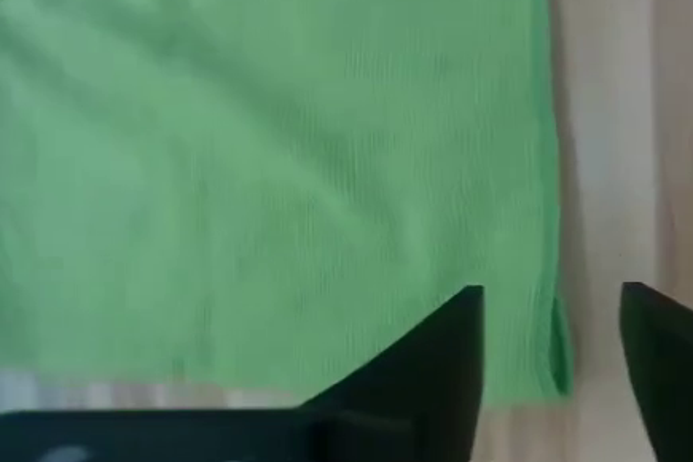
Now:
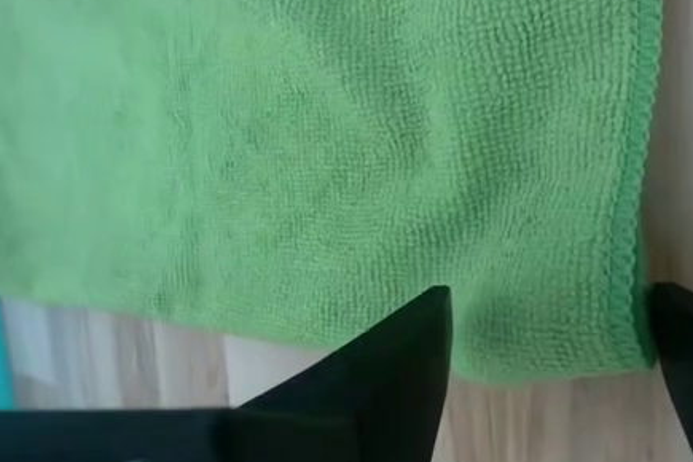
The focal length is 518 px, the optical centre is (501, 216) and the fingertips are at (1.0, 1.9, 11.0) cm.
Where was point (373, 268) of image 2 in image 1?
[364, 335]
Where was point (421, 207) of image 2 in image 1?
[402, 290]
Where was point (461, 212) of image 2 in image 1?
[432, 294]
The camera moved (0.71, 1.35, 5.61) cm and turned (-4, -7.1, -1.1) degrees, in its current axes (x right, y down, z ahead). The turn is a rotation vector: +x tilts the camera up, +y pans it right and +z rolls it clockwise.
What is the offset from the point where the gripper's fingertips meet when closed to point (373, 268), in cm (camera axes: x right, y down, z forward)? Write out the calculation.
Same point in image 1: (364, 335)
Lens distortion: small
With the camera's turn undone = (364, 335) rotated by (4, 7.1, 1.1) degrees = (430, 293)
Disparity in x = 430 − 373 = 57 px
Pixels from centre = 430 − 501 = -71 px
Depth = (focal length × move right − pixels from centre × move ahead) ÷ disparity = (518 × 0.71 − (-71) × 5.61) ÷ 57 = (367.78 − (-398.31)) ÷ 57 = 766.09 ÷ 57 = 13.4 cm
Right of the camera = (x − centre x) × depth ÷ focal length = (373 − 501) × 13.4 ÷ 518 = -3.3 cm
Down from the camera = (y − centre y) × depth ÷ focal length = (268 − 216) × 13.4 ÷ 518 = 1.3 cm
Offset = (right, down, depth) − fingertips = (-3.3, 1.3, 13.4) − (1.0, 1.9, 11.0) = (-4.3, -0.6, 2.4) cm
Between the fingers? no
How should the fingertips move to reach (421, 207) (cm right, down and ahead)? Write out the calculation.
Same point in image 1: (402, 290)
Lens distortion: small
With the camera's turn undone = (402, 290) rotated by (4, 7.1, 1.1) degrees = (467, 251)
Disparity in x = 467 − 421 = 46 px
Pixels from centre = 467 − 501 = -34 px
Depth = (focal length × move right − pixels from centre × move ahead) ÷ disparity = (518 × 0.71 − (-34) × 5.61) ÷ 46 = (367.78 − (-190.74)) ÷ 46 = 558.52 ÷ 46 = 12.1 cm
Right of the camera = (x − centre x) × depth ÷ focal length = (421 − 501) × 12.1 ÷ 518 = -1.9 cm
Down from the camera = (y − centre y) × depth ÷ focal length = (207 − 216) × 12.1 ÷ 518 = -0.2 cm
Offset = (right, down, depth) − fingertips = (-1.9, -0.2, 12.1) − (1.0, 1.9, 11.0) = (-2.9, -2.1, 1.1) cm
Between the fingers? no
